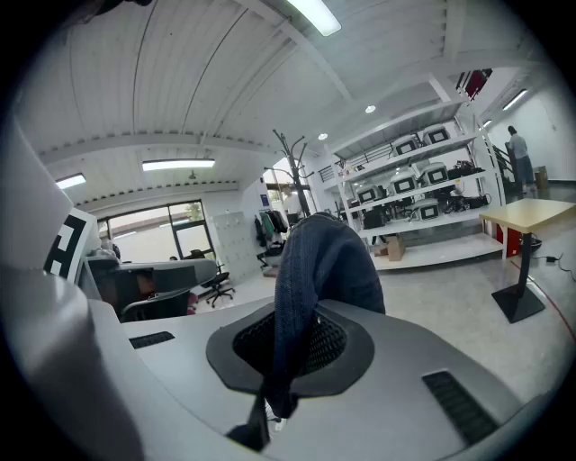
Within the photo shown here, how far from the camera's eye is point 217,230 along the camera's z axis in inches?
125.48

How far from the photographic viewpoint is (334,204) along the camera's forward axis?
8.19m

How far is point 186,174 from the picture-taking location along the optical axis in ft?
8.61

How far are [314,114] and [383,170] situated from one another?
1654 mm

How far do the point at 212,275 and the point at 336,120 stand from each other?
283.3cm

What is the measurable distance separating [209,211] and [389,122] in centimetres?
435.2

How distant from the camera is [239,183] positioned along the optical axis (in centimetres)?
425.2

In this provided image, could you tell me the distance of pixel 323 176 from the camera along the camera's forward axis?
25.755 ft

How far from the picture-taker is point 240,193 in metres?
4.38

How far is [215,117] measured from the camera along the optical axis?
1.50m

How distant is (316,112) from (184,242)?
439.1cm

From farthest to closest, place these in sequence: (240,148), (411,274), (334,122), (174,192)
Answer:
(174,192), (240,148), (334,122), (411,274)

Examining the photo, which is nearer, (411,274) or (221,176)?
(411,274)

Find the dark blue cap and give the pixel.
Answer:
(326,262)

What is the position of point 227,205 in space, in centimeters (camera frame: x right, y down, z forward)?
(-203.4, -74.0, 396.7)

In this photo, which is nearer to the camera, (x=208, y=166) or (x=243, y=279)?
(x=208, y=166)

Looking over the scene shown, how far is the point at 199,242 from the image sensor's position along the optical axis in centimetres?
346.5

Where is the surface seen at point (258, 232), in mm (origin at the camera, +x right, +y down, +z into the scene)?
(-1117, 109, 4415)
